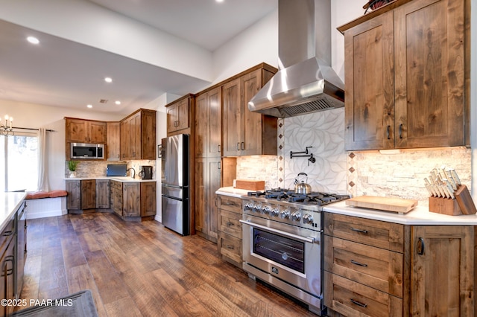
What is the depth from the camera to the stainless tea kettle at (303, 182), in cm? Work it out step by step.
Edges: (302, 172), (302, 194)
Real span across the view ≈ 24.2 cm
Span in pixels = 194 - 172 = 22 px
Focal length ≈ 220 px
Distance from the camera = focal length · real span / span in pixels = 220 · 24.2 / 22 = 242.0 cm
